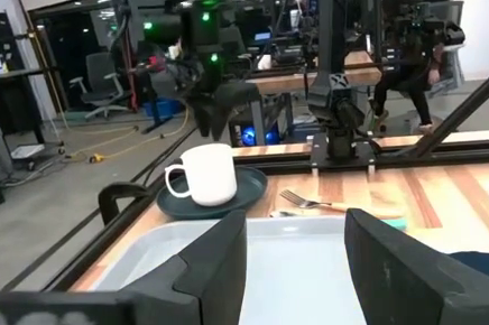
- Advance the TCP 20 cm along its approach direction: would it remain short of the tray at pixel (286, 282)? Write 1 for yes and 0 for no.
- 1
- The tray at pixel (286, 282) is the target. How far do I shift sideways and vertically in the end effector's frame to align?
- right 1.3 cm; down 22.7 cm
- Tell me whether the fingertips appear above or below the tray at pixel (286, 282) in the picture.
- above
